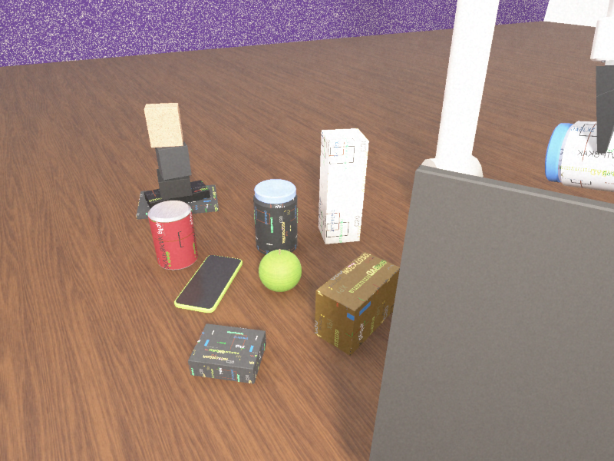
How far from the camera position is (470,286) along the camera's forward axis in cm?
23.9

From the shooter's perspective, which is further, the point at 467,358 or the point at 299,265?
the point at 299,265

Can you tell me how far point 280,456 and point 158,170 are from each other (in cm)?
70.1

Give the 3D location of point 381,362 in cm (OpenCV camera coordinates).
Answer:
(10.6, 18.8, 61.4)

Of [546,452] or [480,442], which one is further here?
[480,442]

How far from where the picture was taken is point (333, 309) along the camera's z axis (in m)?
0.60

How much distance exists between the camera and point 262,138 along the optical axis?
1.38m

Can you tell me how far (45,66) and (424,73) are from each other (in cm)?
198.7

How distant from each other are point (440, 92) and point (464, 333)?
1.86 meters

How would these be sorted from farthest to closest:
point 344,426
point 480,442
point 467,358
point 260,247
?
point 260,247
point 344,426
point 480,442
point 467,358

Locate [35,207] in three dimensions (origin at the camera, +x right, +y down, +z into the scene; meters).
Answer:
(-0.619, -0.052, 0.979)

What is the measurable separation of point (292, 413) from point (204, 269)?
1.089ft

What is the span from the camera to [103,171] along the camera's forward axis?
3.772ft

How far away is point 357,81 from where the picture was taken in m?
2.06

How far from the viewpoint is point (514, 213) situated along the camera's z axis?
20.9 cm

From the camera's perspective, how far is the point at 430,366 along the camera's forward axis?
0.923ft

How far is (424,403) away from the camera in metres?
0.30

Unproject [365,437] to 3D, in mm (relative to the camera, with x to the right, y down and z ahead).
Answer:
(71, 249, 516)

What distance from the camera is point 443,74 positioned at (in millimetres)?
2216

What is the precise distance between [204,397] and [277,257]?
9.65 inches

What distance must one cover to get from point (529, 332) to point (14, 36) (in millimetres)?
2769

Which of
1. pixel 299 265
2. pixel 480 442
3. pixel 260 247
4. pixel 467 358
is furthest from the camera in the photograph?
pixel 260 247

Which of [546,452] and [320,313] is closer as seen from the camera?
[546,452]
